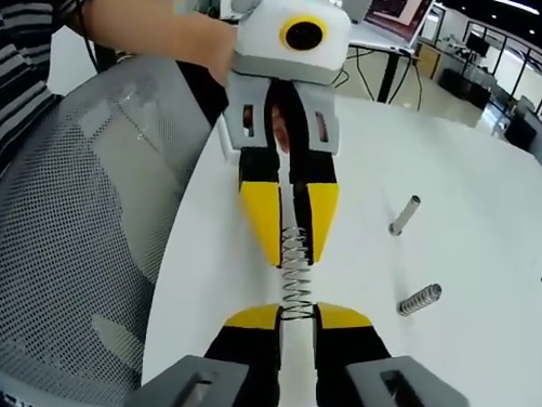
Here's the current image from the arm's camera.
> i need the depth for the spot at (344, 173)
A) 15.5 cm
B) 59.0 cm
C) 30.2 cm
C)
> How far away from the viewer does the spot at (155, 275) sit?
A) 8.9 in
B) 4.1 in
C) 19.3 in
A)
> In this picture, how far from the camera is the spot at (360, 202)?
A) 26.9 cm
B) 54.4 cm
A)
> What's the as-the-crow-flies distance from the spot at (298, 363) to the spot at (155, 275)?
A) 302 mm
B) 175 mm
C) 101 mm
B)
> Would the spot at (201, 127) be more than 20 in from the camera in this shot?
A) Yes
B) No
B)
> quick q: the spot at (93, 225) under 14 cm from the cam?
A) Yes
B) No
B)
